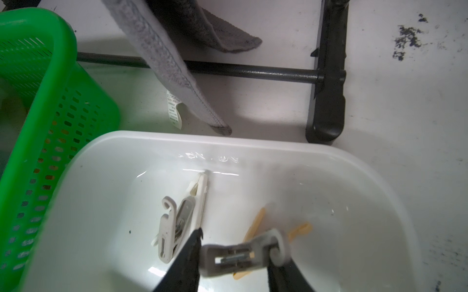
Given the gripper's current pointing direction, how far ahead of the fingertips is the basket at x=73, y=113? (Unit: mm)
79 mm

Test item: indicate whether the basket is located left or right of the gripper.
Left

